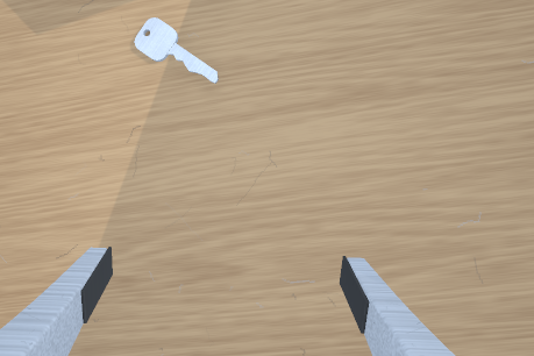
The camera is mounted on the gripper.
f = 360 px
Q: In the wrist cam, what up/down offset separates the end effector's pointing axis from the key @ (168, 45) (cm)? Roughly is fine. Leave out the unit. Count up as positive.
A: 6
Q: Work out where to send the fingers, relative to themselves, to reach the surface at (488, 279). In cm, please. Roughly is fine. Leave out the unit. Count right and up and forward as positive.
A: 13, -5, 7
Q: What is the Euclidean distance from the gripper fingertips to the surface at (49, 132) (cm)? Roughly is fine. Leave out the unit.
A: 16
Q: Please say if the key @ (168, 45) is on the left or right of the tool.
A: left
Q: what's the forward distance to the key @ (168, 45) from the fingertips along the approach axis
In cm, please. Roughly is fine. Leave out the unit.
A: 12
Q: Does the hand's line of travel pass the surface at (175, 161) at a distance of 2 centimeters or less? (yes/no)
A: no
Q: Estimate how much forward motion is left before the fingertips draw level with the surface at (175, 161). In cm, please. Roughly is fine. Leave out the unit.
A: 10
